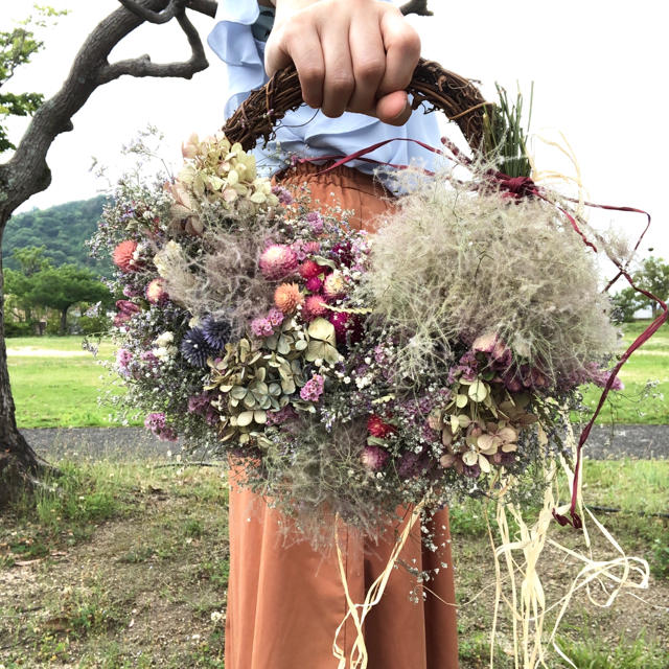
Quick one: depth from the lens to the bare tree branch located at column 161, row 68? Roughly 4310 millimeters.
